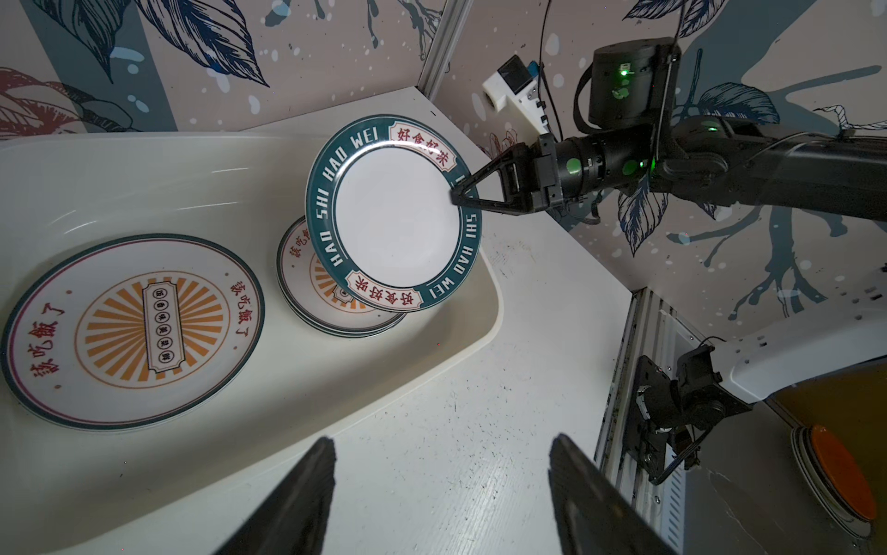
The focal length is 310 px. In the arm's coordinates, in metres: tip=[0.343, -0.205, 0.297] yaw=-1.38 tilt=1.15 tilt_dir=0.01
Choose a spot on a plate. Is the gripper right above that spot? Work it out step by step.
Plate: at (395, 241)
Going straight down, the gripper lands at: (325, 503)
Offset right in the image ≈ 0.010 m
Offset up in the image ≈ 0.196 m
Image right, in the arm's axes = (cos(yaw), sin(yaw)) = (cos(-1.38), sin(-1.38)) = (0.190, -0.982)
Image up, in the arm's axes = (-sin(yaw), cos(yaw)) = (0.982, 0.190)
Move = offset right × image right + offset up × image up = 0.010 × (0.190, -0.982) + 0.196 × (0.982, 0.190) = (0.194, 0.027) m
Target = tip + move = (0.343, -0.205) + (0.194, 0.027) = (0.537, -0.178) m
Length of the move = √(0.194² + 0.027²) = 0.196 m
Lined up (within 0.02 m)? 0.196 ≥ 0.02, so no
